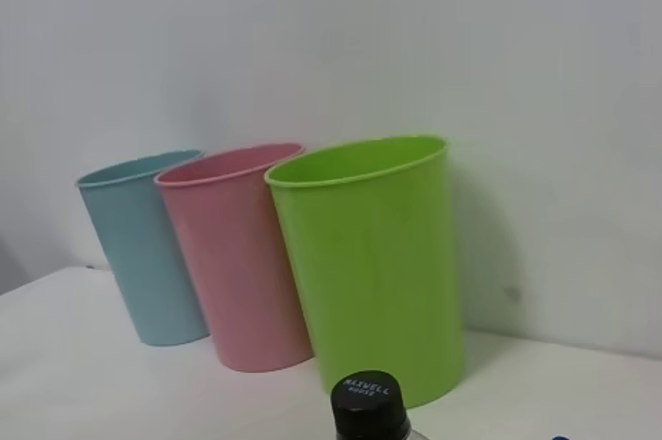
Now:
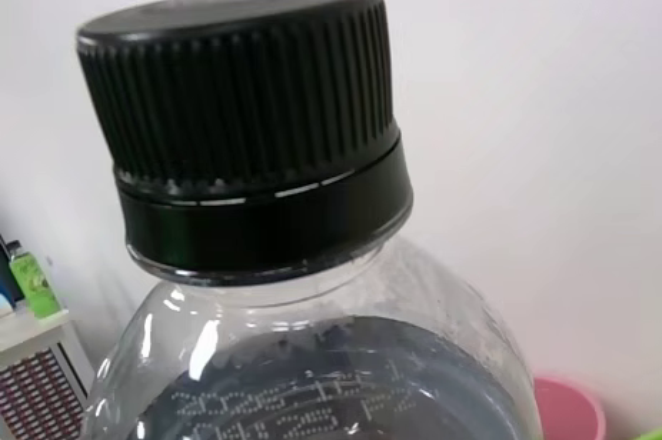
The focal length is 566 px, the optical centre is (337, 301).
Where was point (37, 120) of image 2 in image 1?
out of view
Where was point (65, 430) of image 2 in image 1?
out of view
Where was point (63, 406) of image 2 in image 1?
out of view
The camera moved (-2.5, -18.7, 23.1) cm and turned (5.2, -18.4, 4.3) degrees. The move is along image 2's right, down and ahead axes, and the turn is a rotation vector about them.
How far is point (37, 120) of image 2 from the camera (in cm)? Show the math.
Match in image 1: out of view, so can't triangulate
Depth by eye ≈ 108.3 cm
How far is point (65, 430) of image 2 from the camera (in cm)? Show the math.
Match in image 1: out of view, so can't triangulate
Depth by eye ≈ 199.9 cm
